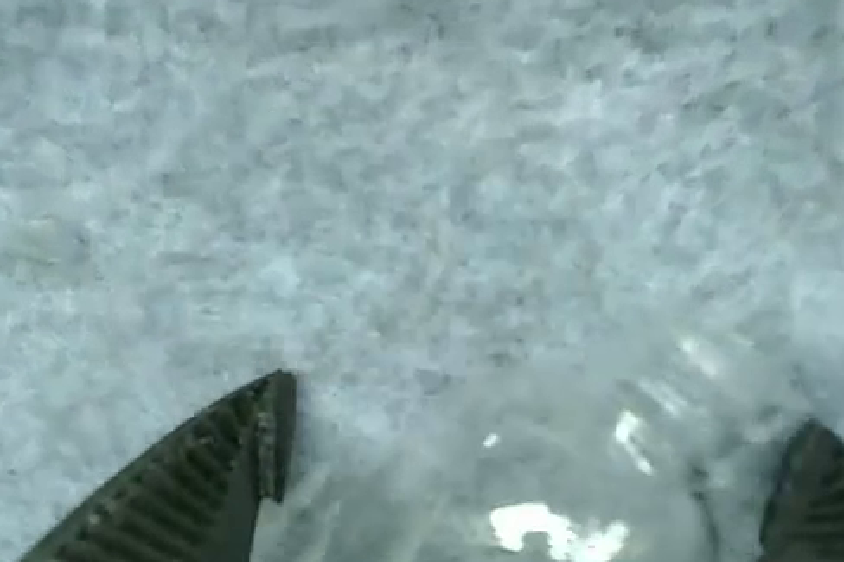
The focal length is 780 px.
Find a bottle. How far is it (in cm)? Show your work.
Location: (547, 545)
Edges: (341, 498), (761, 498)
Size in the image = 761 − 341 = 420 px
Physical size ≈ 5.8 cm
Distance from the camera = focal length × physical size ÷ size in the image = 780 × 5.8 ÷ 420 = 10.8 cm
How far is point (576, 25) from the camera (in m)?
0.094
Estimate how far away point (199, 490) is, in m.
0.096
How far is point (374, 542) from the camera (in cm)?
11.6
